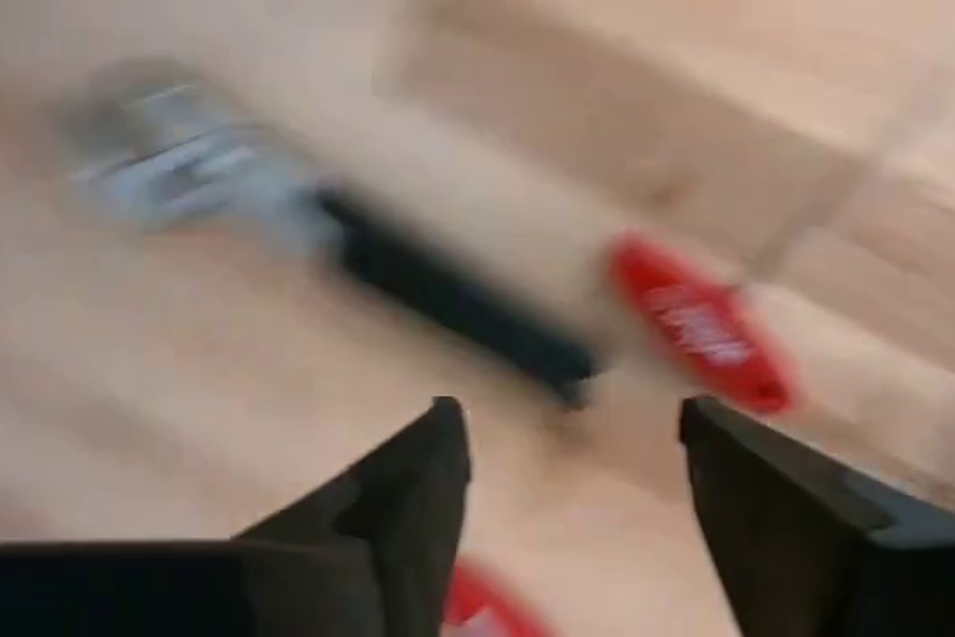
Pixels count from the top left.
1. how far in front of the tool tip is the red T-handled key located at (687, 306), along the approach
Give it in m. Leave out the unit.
0.086
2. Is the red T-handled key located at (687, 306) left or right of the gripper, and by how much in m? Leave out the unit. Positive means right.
+0.045
